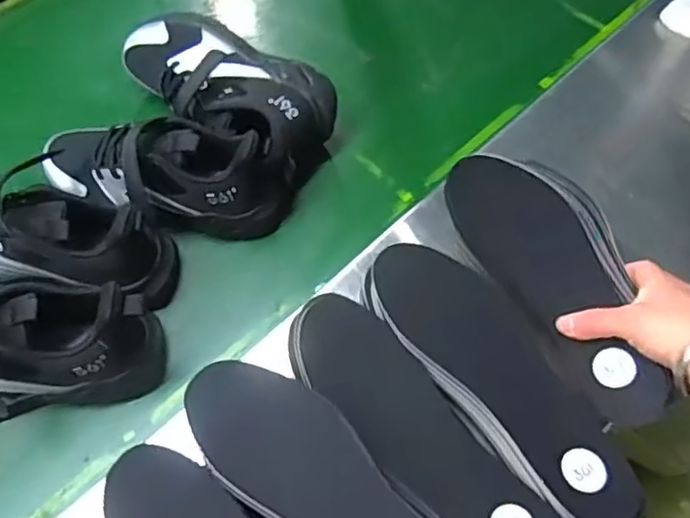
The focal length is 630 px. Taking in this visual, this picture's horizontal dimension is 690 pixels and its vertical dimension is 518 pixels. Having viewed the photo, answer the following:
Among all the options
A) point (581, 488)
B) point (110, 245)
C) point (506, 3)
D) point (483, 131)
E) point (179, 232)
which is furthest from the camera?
point (506, 3)

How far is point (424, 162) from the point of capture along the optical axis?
25.46 inches

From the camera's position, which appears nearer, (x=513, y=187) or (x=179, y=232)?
(x=513, y=187)

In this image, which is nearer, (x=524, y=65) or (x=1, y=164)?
(x=1, y=164)

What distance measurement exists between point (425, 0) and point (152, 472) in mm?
600

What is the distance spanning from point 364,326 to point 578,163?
29.9 cm

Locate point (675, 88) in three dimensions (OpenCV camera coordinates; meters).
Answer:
(0.361, -0.189, 0.730)

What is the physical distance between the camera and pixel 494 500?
16.90 inches

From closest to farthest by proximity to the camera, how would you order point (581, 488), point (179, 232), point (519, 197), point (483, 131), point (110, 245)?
point (581, 488) → point (110, 245) → point (519, 197) → point (179, 232) → point (483, 131)

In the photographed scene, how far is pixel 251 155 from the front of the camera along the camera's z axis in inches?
20.28

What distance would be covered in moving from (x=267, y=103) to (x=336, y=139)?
111mm

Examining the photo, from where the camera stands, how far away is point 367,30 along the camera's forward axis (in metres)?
0.72

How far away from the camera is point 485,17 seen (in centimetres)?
73.0

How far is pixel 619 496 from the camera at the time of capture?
1.386 ft

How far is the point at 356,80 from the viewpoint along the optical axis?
0.70 meters

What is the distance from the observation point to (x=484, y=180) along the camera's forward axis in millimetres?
539

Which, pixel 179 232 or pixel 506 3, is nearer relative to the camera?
pixel 179 232

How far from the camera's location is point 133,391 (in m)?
0.52

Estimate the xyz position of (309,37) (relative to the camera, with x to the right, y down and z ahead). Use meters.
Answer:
(-0.043, -0.257, 0.724)

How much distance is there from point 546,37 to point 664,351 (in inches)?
16.63

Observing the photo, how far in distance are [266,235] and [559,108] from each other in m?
0.32

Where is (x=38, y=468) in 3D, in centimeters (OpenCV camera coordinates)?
(-26.8, 18.3, 52.9)

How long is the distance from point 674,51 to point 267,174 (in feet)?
1.56
